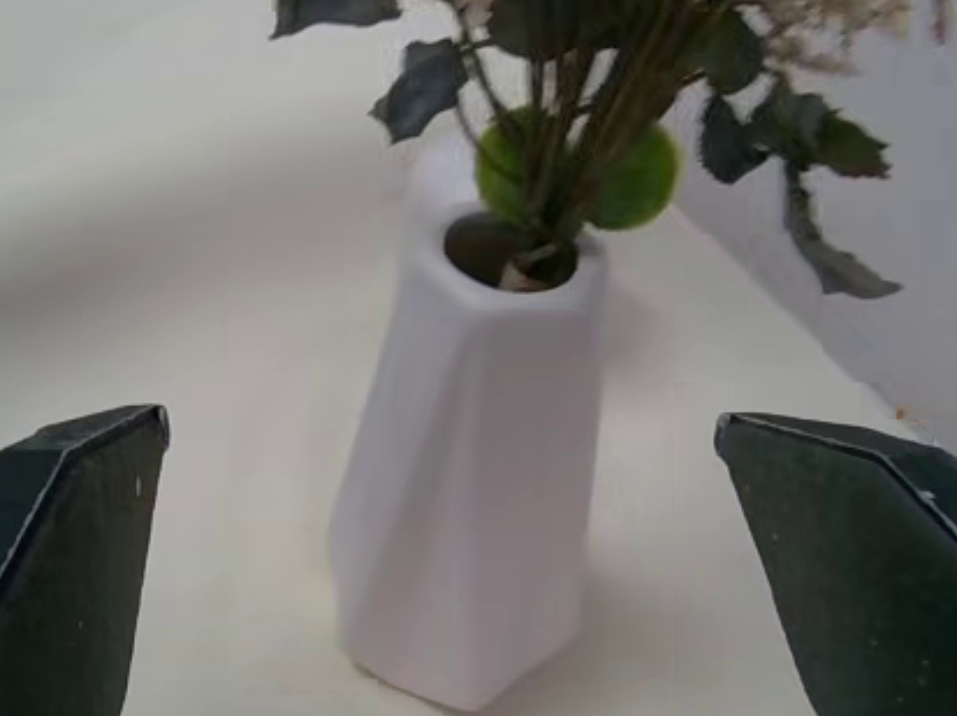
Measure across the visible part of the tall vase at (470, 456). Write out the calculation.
Actual size ≈ 6.3 cm
Edge pixels: (355, 446), (593, 467)
Size in the image = √((593 − 355)² + (467 − 446)²) = 239 px
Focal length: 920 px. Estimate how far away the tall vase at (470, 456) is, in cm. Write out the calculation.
Distance from the camera = focal length × actual size ÷ size in the image = 920 × 6.3 ÷ 239 = 24.3 cm
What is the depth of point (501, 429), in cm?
20.8
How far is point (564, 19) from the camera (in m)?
0.17
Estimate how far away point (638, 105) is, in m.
0.17
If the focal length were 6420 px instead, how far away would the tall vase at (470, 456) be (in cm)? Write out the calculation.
Distance from the camera = focal length × actual size ÷ size in the image = 6420 × 6.3 ÷ 239 = 169.2 cm
